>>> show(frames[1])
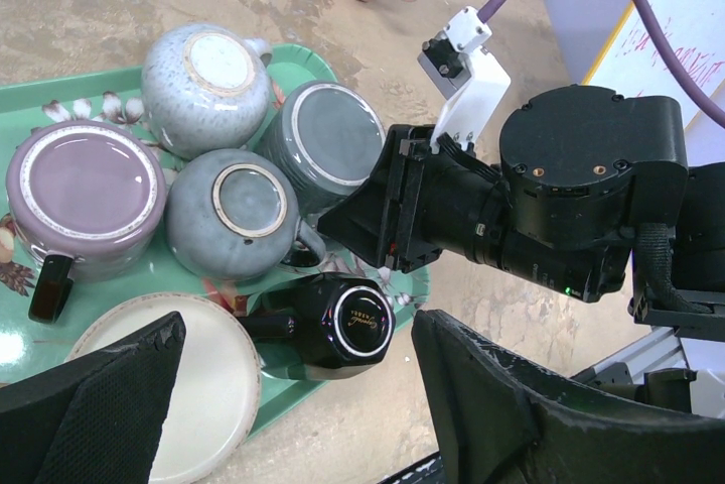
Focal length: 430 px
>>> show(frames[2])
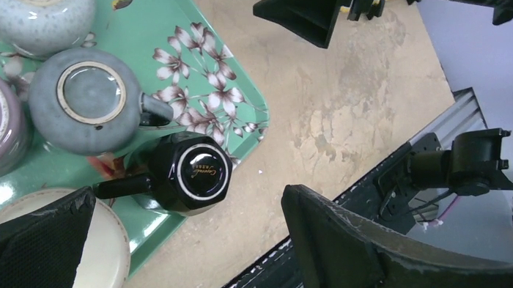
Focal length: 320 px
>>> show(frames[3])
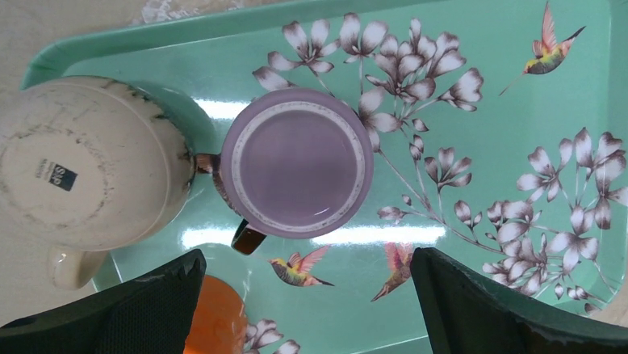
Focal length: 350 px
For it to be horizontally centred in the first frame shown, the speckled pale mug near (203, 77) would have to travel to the right.
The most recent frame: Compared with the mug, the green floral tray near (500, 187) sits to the right in the photo.
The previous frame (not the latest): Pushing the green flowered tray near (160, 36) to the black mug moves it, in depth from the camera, closer
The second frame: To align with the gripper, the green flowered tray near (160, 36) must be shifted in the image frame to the right.
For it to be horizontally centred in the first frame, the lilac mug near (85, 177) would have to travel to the right.
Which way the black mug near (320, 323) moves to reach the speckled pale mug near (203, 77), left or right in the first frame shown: left.
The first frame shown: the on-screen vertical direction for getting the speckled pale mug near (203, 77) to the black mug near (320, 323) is down
